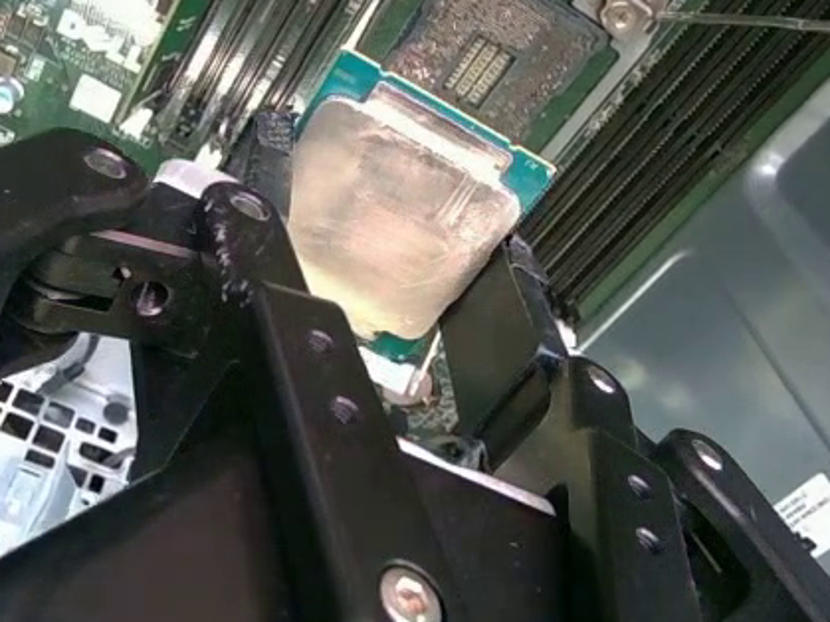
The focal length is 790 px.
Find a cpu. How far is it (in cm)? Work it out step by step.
Location: (393, 218)
Edges: (292, 153), (480, 267)
Size in the image = √((480 − 292)² + (267 − 153)²) = 220 px
True size ≈ 4.1 cm
Distance = focal length × true size / size in the image = 790 × 4.1 / 220 = 14.7 cm
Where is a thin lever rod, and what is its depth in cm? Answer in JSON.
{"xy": [771, 22], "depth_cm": 21.8}
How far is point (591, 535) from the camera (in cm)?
8.4
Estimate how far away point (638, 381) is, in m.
0.251
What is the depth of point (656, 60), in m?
0.231
